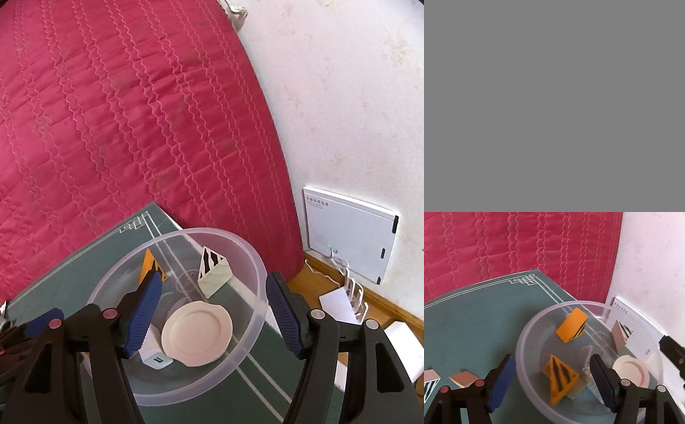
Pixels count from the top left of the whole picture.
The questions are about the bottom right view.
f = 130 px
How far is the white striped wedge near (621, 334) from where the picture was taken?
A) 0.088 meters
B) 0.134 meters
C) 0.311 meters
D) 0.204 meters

D) 0.204 meters

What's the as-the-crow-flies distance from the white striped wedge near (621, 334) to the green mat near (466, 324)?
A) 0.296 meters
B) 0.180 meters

A) 0.296 meters

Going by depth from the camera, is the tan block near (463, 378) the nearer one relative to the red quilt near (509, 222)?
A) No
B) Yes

B) Yes

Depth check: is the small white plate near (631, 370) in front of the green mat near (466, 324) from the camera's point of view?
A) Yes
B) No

A) Yes

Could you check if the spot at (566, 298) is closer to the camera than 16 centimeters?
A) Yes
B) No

B) No

